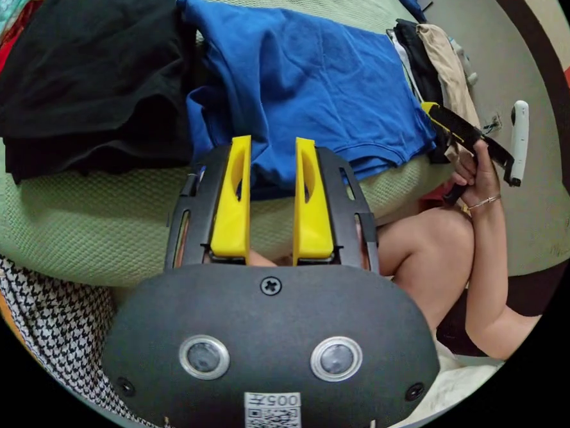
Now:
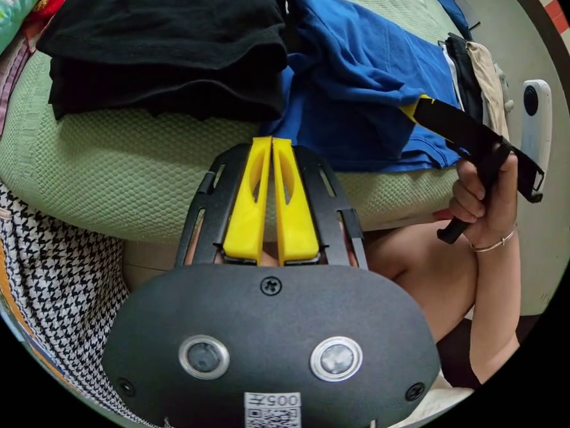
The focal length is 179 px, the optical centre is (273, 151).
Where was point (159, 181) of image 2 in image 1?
[102, 236]
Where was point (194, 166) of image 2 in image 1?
[127, 218]
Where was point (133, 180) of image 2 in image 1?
[82, 236]
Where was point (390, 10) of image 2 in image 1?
[329, 7]
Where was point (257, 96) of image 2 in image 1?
[154, 150]
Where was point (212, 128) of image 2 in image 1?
[136, 178]
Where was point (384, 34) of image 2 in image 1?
[316, 35]
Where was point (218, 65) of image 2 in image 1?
[118, 123]
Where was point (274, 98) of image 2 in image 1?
[173, 149]
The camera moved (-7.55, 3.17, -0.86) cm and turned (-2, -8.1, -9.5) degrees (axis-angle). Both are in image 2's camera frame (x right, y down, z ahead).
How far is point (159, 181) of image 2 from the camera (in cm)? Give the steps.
Match in image 1: (102, 236)
Lens distortion: too large to triangulate
Estimated depth ≈ 20.2 cm
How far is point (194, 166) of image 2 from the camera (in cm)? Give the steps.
Match in image 1: (127, 218)
Lens distortion: too large to triangulate
Estimated depth ≈ 21.7 cm
